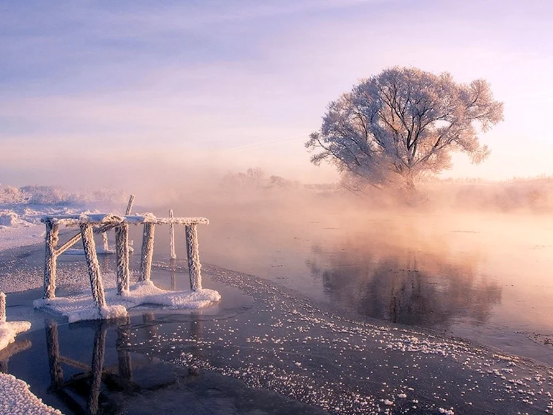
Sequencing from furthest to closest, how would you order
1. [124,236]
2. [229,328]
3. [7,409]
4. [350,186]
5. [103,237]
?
[350,186]
[103,237]
[124,236]
[229,328]
[7,409]

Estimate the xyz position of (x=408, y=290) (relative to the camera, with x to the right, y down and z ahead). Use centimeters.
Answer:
(360, 225, 1240)

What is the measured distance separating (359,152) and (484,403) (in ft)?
91.8

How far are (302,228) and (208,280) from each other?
13.5 m

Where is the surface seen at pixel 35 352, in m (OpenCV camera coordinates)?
(-4.25, 2.55, 8.17)

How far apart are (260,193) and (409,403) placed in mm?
51341

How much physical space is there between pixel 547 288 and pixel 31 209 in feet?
123

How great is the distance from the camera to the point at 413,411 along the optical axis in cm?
607

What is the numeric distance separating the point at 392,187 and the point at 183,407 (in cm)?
2904

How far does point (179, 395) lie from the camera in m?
6.56

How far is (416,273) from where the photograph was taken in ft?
47.4

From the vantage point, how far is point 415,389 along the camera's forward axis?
6.68 metres

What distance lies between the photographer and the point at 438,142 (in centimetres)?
3126

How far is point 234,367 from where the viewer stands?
7496mm

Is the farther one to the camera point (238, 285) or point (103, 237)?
point (103, 237)

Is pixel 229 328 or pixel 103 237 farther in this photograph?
pixel 103 237

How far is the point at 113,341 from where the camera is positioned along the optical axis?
28.6 feet

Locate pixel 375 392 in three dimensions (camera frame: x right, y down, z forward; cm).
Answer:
(144, 269, 659)

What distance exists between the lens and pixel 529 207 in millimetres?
33359

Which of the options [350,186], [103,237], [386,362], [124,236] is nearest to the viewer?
[386,362]

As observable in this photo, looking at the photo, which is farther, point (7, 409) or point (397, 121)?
point (397, 121)

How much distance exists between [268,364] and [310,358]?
73 cm

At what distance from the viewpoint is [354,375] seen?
716cm
